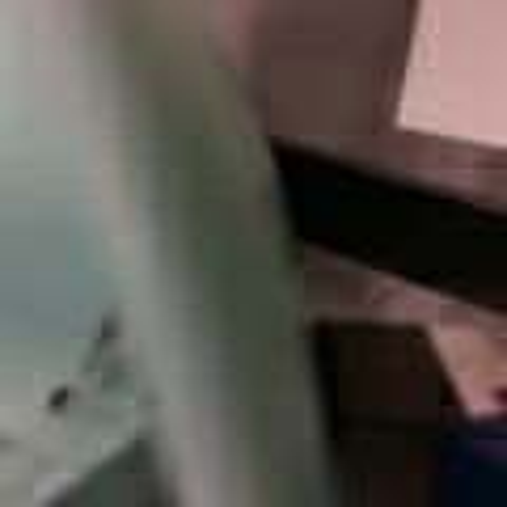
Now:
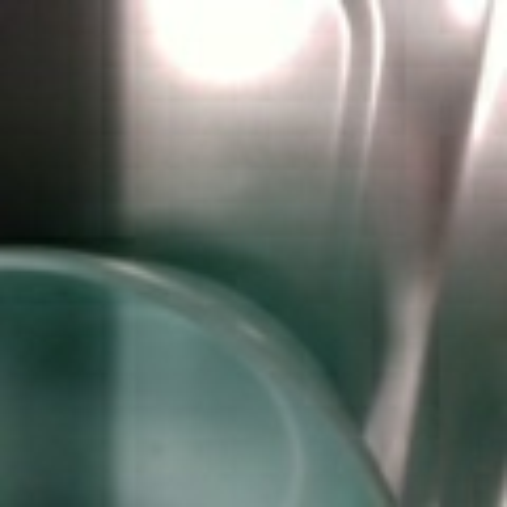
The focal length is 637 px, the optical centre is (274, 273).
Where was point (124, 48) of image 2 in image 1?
out of view
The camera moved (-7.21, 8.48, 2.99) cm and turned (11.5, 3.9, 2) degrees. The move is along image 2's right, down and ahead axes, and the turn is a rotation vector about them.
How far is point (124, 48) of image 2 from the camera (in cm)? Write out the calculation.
Same point in image 1: out of view, so can't triangulate
Depth ≈ 14.2 cm
